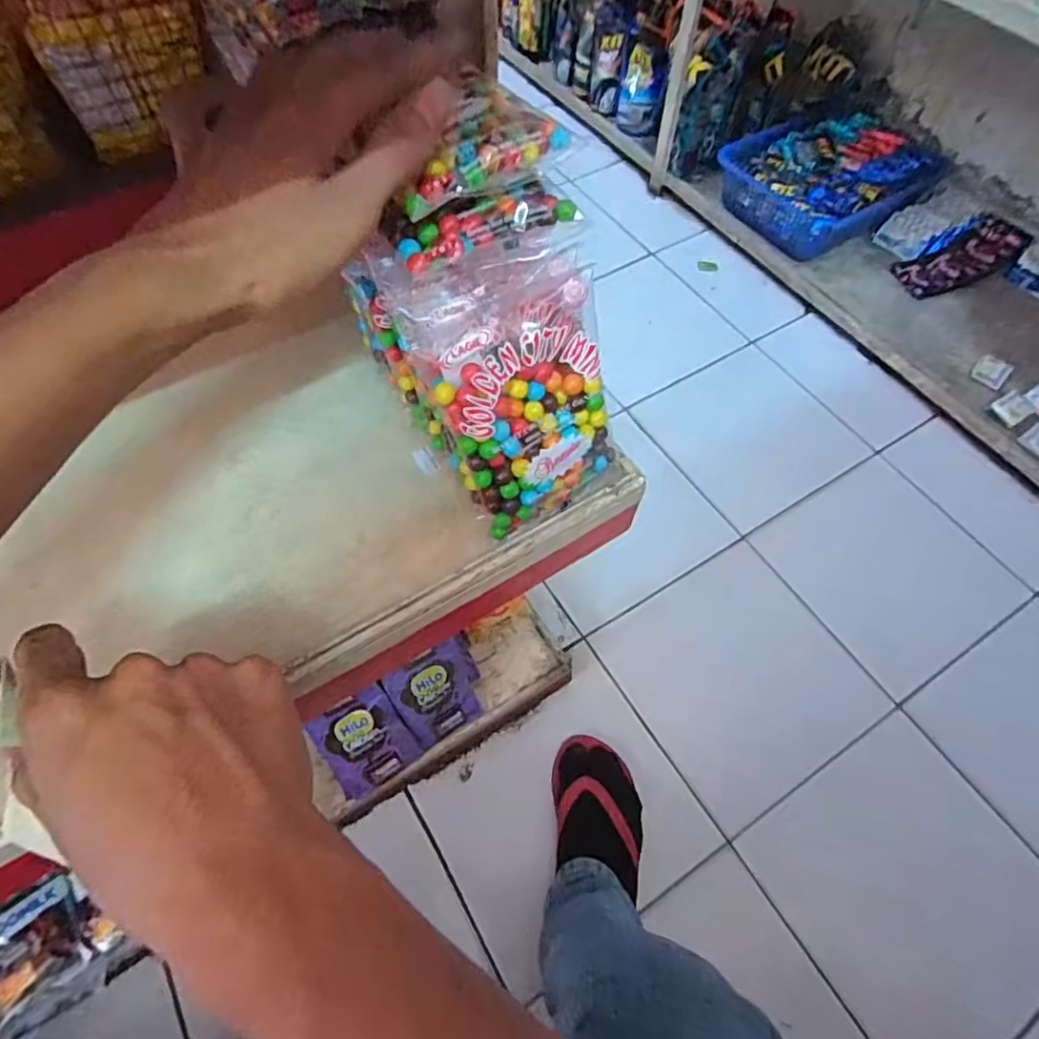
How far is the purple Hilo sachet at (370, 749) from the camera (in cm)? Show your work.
Edge pixels: (339, 705), (387, 780)
True size ≈ 9.7 cm
Size in pixels = √((387 - 339)² + (780 - 705)²) = 89 px
Focal length ≈ 610 px
Depth = focal length · true size / size in pixels = 610 · 9.7 / 89 = 66.5 cm
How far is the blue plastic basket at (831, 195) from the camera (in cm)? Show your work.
Edge pixels: (739, 221), (912, 139)
True size ≈ 37.6 cm
Size in pixels = √((912 - 739)² + (221 - 139)²) = 191 px
Depth = focal length · true size / size in pixels = 610 · 37.6 / 191 = 120.1 cm
